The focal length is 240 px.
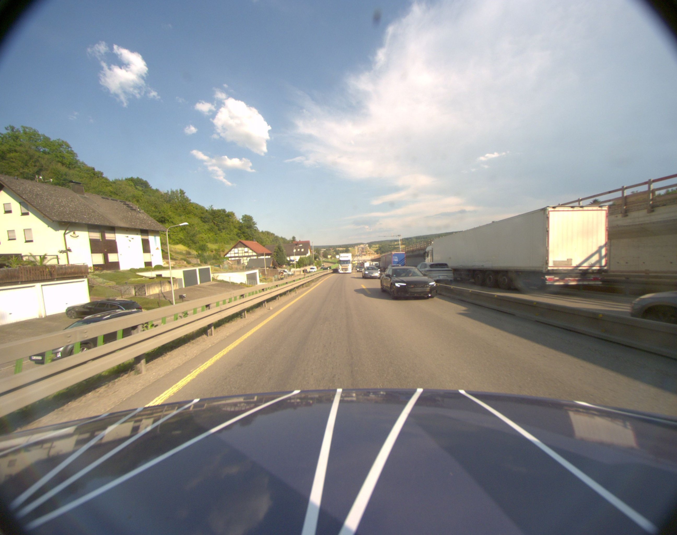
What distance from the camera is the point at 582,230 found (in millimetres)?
10040

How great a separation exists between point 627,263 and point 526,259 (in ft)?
27.2

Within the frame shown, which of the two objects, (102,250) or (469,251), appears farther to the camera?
(102,250)

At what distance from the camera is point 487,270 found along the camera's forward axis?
14807 mm

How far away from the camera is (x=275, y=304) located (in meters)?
10.9

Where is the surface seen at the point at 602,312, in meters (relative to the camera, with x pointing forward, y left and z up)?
(7.64, -8.43, -1.36)

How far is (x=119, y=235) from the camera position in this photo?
30401 mm

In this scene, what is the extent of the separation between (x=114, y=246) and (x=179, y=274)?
908 cm

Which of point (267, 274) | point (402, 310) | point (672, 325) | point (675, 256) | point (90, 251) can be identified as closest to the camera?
point (672, 325)

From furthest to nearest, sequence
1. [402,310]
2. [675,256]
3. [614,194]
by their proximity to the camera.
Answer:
[614,194], [675,256], [402,310]

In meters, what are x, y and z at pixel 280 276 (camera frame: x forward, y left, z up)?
(46.27, 11.62, -1.30)

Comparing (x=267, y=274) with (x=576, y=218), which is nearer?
(x=576, y=218)

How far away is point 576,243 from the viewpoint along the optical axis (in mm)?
10061

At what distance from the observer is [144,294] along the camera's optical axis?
79.8 feet

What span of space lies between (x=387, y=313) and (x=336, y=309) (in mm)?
1991

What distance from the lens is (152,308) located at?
2004 centimetres

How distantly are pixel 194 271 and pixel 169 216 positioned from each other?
48154mm

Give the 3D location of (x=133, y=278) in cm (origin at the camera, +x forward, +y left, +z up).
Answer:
(2758, 2400, -98)

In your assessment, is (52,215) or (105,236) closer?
(52,215)

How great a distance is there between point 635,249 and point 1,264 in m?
45.2

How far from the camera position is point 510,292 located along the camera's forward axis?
13003 millimetres

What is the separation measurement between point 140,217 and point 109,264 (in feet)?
31.1

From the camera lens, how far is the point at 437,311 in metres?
8.43
